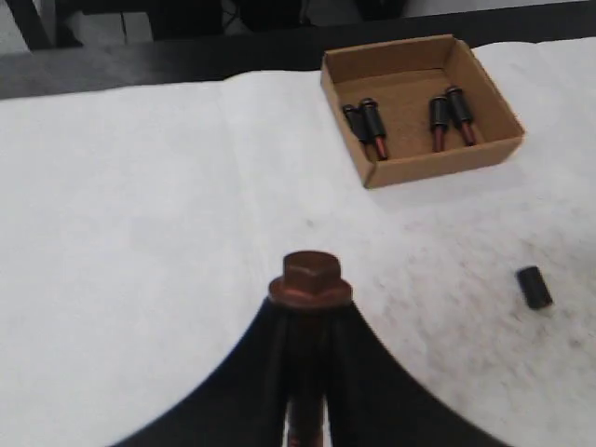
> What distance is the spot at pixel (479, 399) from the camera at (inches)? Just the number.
13
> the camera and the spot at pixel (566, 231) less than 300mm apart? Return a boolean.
false
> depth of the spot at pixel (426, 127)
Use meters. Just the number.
0.49
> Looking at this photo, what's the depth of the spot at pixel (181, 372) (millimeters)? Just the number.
327
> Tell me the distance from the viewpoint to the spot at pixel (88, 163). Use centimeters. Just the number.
42
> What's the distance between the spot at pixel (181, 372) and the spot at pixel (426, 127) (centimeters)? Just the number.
34
